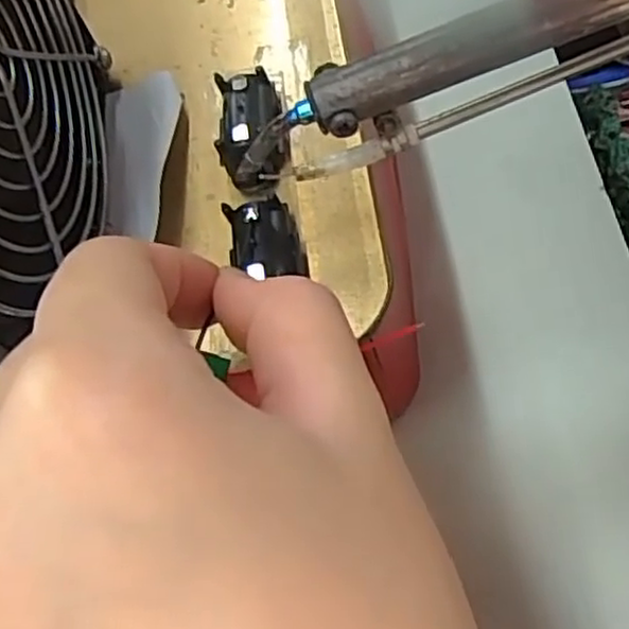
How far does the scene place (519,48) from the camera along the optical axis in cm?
15.5

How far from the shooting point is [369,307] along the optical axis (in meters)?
0.182

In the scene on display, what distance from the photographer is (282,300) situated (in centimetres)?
14.5

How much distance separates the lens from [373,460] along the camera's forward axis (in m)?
0.116

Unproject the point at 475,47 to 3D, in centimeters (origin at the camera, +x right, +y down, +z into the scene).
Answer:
(3.5, -5.8, 15.6)

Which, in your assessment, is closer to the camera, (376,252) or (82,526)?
(82,526)

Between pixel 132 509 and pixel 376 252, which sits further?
pixel 376 252

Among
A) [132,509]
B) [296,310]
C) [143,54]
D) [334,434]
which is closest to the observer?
[132,509]

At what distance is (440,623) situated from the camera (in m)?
0.109

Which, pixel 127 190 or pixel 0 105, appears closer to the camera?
pixel 0 105

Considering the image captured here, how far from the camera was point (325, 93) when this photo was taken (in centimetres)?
15.9

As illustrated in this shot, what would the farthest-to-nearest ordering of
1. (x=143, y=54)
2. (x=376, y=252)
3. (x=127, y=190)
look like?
(x=143, y=54), (x=127, y=190), (x=376, y=252)

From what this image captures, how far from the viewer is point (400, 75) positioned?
0.156 meters

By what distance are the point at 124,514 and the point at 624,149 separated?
67.3cm

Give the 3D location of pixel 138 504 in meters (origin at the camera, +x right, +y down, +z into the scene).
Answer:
(-0.021, 0.023, 0.095)

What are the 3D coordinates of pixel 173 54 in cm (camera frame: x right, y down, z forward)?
(-4.6, -8.4, 23.5)

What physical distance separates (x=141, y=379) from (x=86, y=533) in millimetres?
19

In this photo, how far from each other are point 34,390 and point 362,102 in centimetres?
9.5

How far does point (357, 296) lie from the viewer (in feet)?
0.607

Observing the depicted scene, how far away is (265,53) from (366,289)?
88 mm

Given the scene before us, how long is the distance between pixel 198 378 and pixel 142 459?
1.4cm

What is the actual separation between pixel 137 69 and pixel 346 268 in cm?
10.4

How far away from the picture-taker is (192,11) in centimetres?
24.3
